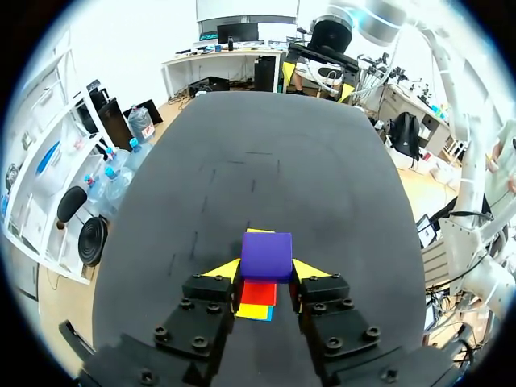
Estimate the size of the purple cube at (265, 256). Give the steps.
Real size: about 3.2 cm
Endpoints: (241, 256), (292, 257)
Size in pixels = sqrt((292 - 241)^2 + (257 - 256)^2) = 51 px
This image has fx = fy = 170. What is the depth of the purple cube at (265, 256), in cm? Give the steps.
Depth = focal length * real size / size in pixels = 170 * 3.2 / 51 = 10.7 cm
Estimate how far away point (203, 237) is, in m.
0.260
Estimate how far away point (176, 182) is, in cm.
32.0
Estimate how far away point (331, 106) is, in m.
0.536
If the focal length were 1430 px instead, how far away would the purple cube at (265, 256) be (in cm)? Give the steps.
Depth = focal length * real size / size in pixels = 1430 * 3.2 / 51 = 89.7 cm
